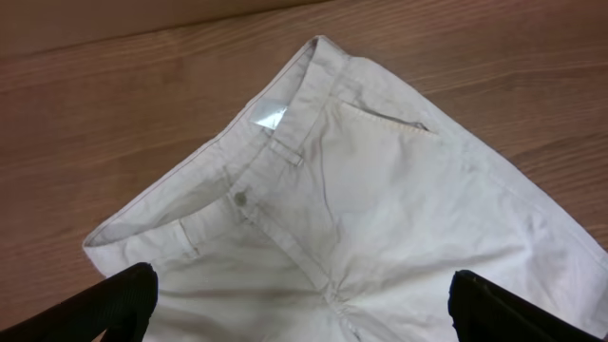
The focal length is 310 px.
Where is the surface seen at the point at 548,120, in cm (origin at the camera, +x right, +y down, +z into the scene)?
(33.8, -7.2, 42.4)

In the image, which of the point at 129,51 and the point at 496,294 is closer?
the point at 496,294

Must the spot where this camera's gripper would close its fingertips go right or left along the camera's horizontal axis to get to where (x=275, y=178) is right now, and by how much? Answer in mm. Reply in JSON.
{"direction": "left", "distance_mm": 40}

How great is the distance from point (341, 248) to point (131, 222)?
27.9 centimetres

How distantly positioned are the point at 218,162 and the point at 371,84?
0.238 metres

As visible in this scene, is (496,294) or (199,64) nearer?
(496,294)

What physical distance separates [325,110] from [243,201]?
16.7 centimetres

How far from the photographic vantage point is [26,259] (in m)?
0.406

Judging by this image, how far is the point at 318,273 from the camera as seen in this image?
0.403m

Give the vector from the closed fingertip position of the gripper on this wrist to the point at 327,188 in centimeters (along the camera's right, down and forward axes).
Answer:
(3.0, -1.1, 31.9)

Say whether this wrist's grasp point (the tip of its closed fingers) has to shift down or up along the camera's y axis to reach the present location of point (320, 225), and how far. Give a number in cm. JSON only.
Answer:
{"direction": "down", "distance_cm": 3.8}

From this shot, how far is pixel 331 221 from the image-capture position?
410 millimetres

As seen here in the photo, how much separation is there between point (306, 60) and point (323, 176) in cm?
16.6

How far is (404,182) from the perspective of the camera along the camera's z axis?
415 mm

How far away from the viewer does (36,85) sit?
0.433 metres

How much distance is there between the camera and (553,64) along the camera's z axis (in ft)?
1.420

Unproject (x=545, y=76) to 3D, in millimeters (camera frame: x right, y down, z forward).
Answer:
(339, -135, 431)

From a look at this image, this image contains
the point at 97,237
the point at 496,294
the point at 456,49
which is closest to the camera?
the point at 496,294

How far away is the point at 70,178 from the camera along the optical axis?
0.418m

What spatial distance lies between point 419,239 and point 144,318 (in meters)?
0.376

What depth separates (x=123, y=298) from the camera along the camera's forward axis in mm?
78

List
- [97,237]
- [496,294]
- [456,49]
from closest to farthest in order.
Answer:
[496,294], [97,237], [456,49]

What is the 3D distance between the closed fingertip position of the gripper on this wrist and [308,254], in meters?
0.319

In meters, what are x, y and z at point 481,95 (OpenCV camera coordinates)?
(0.246, -0.107, 0.428)

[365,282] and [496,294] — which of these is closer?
[496,294]

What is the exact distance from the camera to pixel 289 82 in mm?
432

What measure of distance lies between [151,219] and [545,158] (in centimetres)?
54.0
